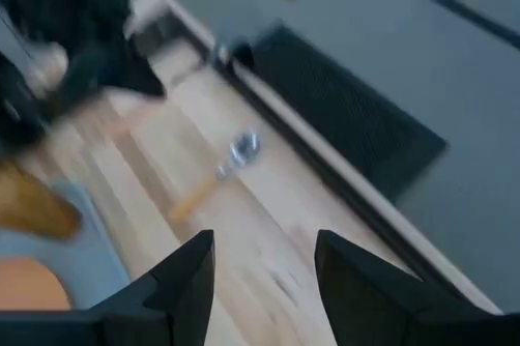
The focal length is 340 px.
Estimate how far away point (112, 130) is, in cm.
61.0
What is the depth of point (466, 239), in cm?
124.9
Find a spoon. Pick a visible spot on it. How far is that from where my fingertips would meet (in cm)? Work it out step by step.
Where the fingertips would meet: pixel (267, 246), depth ≈ 10.9 cm
Spoon: pixel (244, 146), depth ≈ 53.4 cm
Forward = object depth - fingertip depth = 53.4 - 10.9 = 42.5 cm
Right of the fingertips ≈ 0.5 cm
Down from the fingertips ≈ -8.6 cm
Total distance = √(forward² + right² + down²) = √(42.5² + 0.5² + (-8.6)²) = 43.4 cm
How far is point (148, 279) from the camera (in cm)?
7.2
